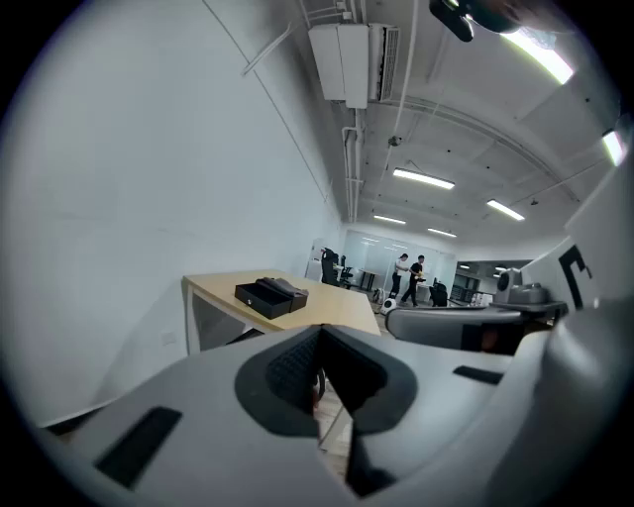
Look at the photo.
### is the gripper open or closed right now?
it's open

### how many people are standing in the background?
two people

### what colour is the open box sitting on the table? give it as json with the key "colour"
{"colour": "black"}

### Estimate how far the spot located at (270, 296) lies from the spot at pixel (347, 278) in the physical scene. Report lengths in meters.
4.32

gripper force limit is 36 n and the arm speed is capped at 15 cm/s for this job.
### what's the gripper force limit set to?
36 n

